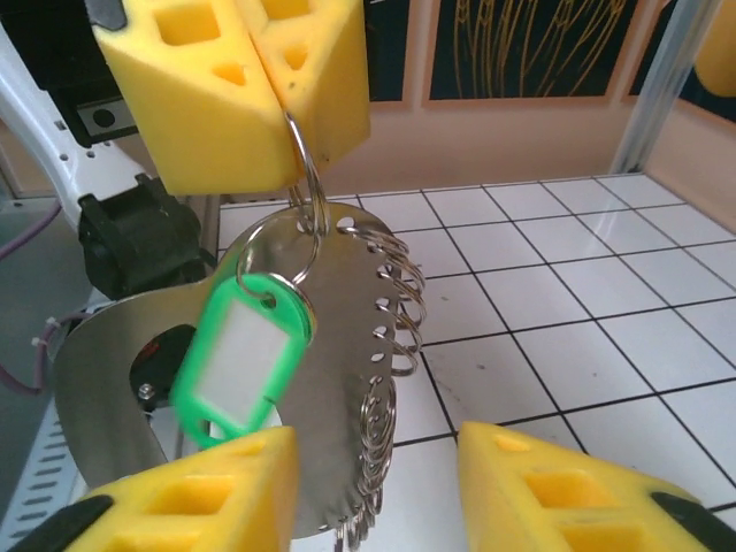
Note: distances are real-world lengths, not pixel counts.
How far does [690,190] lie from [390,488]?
0.714 meters

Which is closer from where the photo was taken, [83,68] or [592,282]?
[83,68]

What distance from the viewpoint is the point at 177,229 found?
0.375 meters

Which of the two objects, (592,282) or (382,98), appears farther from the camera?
(382,98)

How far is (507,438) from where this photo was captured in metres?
0.081

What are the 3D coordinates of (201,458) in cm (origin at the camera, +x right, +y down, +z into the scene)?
(-2.8, 3.0, 7.6)

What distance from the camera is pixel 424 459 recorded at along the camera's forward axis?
36.0cm

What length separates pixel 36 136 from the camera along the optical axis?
1.137 feet

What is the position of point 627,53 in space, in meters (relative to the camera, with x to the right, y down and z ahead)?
(0.412, -0.360, 0.713)

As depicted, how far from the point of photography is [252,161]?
0.082 metres

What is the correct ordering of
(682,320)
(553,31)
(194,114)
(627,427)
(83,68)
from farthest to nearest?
(553,31), (682,320), (627,427), (83,68), (194,114)

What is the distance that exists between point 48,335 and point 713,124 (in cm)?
91.9

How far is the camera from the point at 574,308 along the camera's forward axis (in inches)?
19.76

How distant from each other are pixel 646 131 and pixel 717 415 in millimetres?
570

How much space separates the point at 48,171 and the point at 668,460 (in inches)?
21.59

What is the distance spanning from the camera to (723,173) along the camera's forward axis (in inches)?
26.69

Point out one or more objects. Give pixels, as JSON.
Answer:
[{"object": "thin wire ring", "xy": [311, 171]}]

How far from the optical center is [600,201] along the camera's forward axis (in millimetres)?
691
